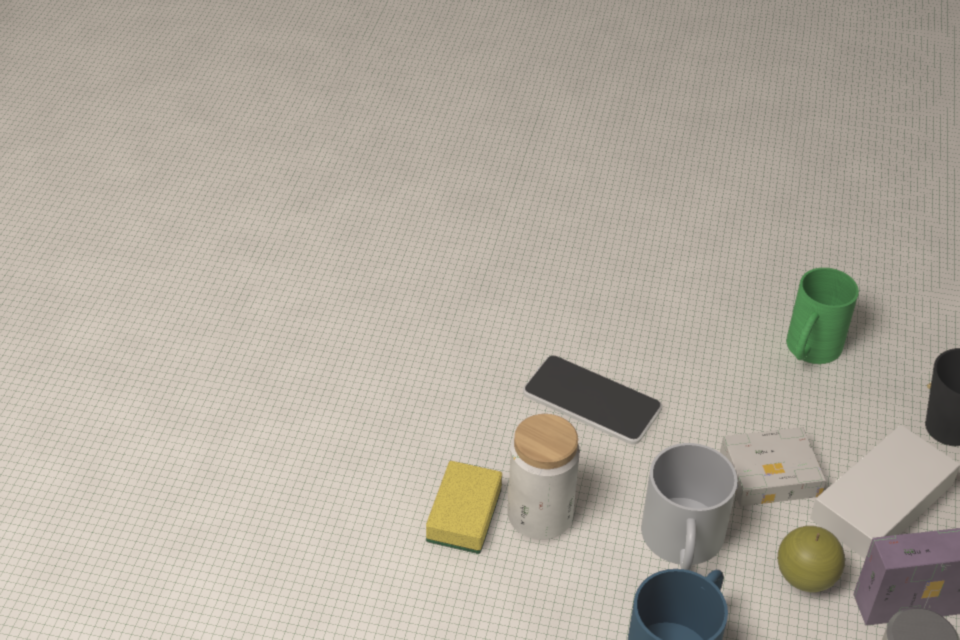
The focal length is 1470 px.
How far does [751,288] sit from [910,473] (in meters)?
0.35

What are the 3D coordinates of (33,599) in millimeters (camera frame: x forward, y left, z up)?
(1482, 450, -282)

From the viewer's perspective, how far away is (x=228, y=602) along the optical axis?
58.46 inches

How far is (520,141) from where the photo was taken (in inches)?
79.99

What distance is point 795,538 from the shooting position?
4.877 feet

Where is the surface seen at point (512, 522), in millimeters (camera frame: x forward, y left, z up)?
(1550, -34, -213)

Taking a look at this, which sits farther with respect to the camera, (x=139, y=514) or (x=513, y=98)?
(x=513, y=98)

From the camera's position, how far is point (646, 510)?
1525mm

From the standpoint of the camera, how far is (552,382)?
1.70 metres

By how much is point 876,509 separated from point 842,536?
1.79 inches

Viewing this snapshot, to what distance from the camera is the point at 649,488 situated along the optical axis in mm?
1502

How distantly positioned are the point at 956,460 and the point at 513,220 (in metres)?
0.63

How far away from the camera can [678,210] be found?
6.347ft

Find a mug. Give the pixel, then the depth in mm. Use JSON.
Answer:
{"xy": [822, 315], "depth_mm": 1686}

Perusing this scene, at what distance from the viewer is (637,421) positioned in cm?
165.9

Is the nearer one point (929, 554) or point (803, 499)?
point (929, 554)

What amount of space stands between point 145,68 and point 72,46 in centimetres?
12.7

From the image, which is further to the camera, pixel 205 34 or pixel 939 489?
pixel 205 34
